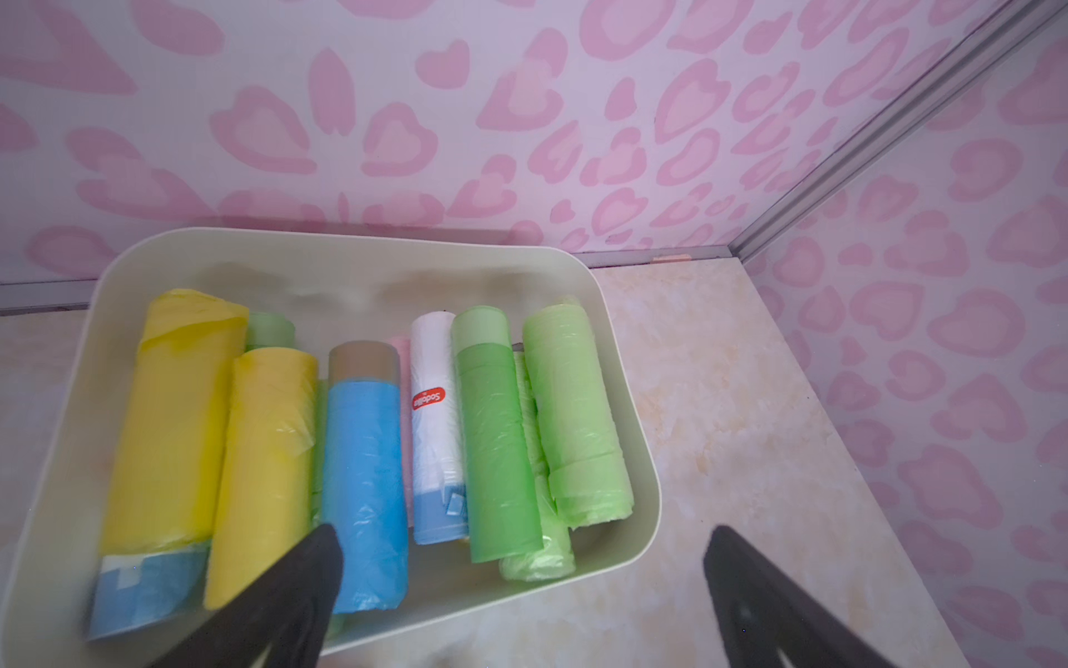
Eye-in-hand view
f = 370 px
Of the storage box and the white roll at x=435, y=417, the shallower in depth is the white roll.
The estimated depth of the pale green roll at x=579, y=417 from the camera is 235mm.
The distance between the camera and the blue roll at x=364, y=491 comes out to 221mm.
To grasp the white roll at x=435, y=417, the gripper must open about 32mm.
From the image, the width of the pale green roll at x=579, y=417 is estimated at 48mm.
